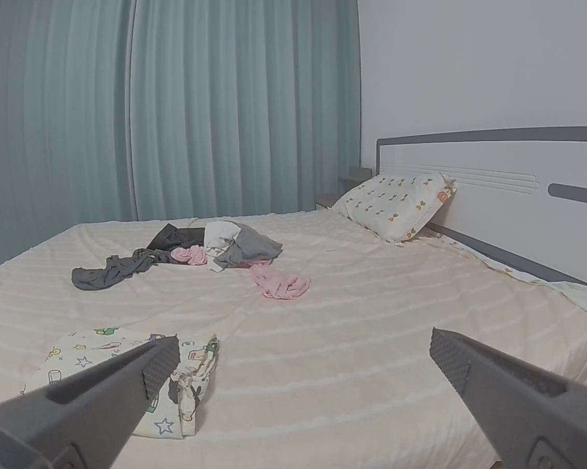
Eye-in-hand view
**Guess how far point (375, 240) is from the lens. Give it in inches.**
Maybe 41.1in.

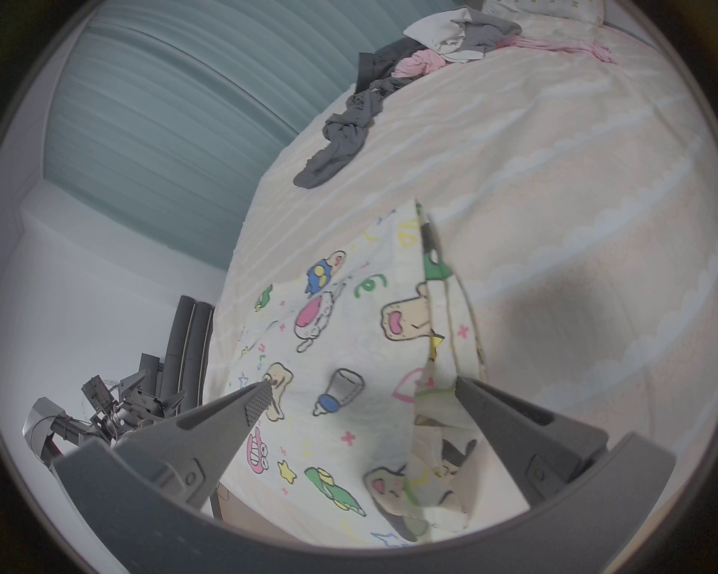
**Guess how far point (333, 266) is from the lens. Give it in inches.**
Maybe 7.4in.

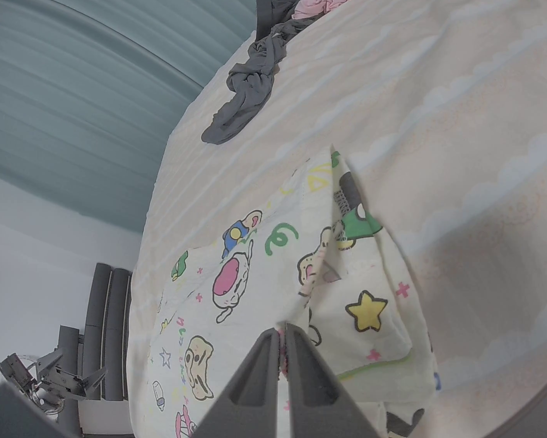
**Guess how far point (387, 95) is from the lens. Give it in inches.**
Maybe 5.9in.

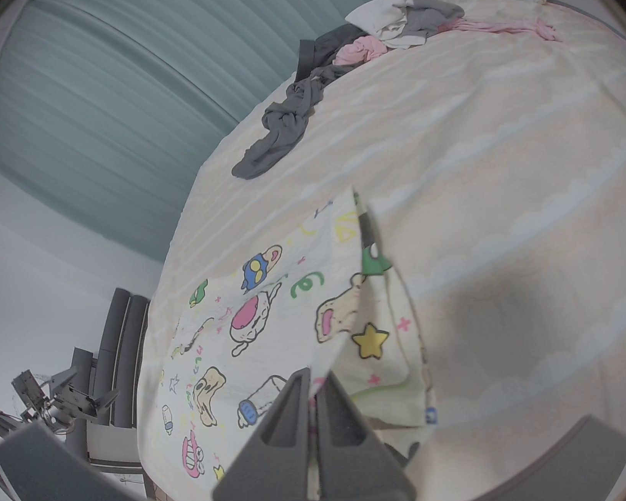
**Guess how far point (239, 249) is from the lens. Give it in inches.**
Maybe 10.9in.

